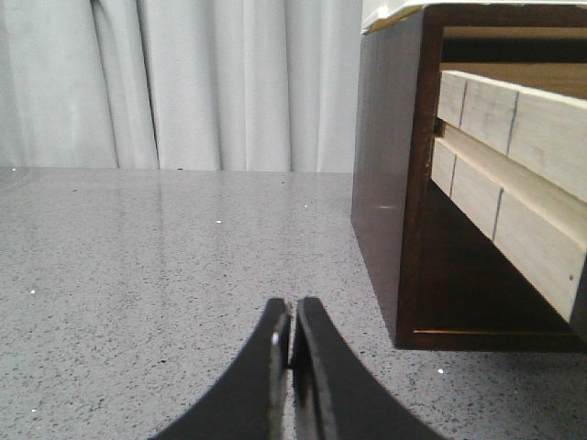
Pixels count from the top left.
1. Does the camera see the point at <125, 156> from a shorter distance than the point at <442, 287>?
No
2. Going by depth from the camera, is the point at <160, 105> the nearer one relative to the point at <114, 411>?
No
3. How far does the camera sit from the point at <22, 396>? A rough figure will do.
Roughly 0.26 metres
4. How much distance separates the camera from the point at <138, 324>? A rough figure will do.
Roughly 0.33 metres
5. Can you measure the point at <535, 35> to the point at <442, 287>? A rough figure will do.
Roughly 0.16 metres
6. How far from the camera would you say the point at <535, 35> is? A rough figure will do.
Roughly 0.25 metres
